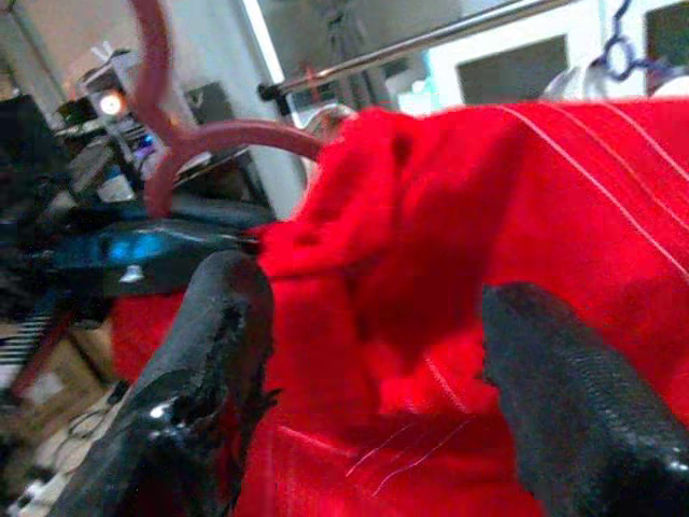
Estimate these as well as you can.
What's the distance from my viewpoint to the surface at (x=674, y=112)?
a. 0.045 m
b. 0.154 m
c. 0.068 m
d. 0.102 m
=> d.
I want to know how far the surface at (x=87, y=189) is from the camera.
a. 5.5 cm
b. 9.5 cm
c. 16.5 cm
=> c.
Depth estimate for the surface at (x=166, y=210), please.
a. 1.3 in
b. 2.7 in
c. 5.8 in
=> c.
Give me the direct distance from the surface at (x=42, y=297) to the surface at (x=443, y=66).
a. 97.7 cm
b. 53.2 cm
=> a.
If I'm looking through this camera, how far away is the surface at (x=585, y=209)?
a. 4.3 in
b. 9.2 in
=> a.
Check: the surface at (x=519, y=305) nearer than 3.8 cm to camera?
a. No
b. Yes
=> a.
